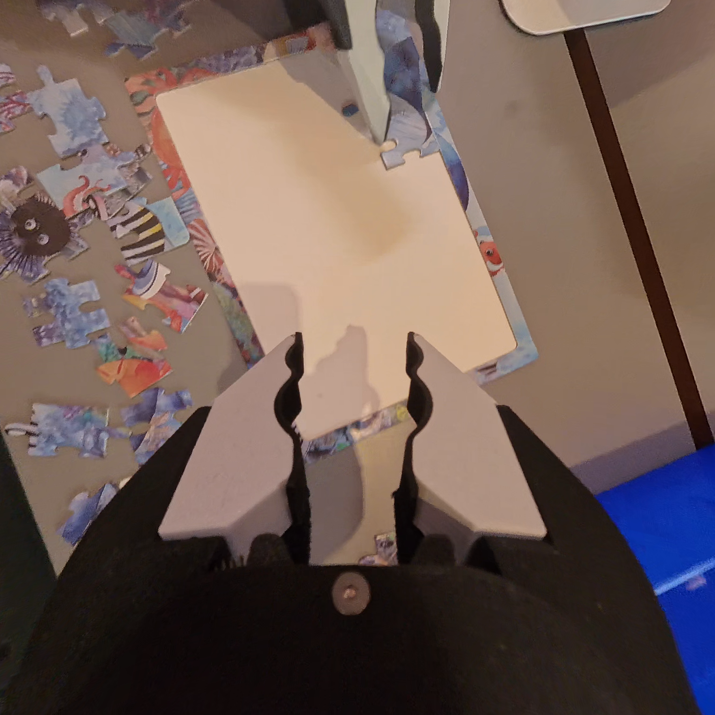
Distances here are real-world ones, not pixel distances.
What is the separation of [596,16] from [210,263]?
38.3 centimetres

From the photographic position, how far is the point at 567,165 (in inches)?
11.08

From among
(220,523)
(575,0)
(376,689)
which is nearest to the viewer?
(376,689)

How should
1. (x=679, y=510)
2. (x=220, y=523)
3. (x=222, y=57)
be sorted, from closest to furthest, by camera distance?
(x=220, y=523) → (x=679, y=510) → (x=222, y=57)

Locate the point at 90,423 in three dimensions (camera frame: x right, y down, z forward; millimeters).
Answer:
(-183, 46, 221)

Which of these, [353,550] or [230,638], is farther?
[353,550]

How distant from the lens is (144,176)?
23.5 centimetres

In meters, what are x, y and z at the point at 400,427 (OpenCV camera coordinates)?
(0.033, 0.054, 0.251)

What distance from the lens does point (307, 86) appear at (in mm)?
254

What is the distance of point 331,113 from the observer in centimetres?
25.6

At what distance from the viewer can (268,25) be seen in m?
0.252

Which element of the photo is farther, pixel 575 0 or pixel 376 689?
pixel 575 0

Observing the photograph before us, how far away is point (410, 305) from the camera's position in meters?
0.257

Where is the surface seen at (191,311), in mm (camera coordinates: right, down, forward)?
(-119, -33, 235)

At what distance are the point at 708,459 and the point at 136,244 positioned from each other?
466 millimetres

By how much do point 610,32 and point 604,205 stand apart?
152 millimetres

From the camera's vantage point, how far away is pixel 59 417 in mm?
218

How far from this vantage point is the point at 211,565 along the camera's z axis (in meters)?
0.055

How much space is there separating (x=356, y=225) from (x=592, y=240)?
0.202m

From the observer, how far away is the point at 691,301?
0.291m

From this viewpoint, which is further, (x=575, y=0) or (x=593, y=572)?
(x=575, y=0)

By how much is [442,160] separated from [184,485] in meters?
0.290

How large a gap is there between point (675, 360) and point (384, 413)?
0.860 ft
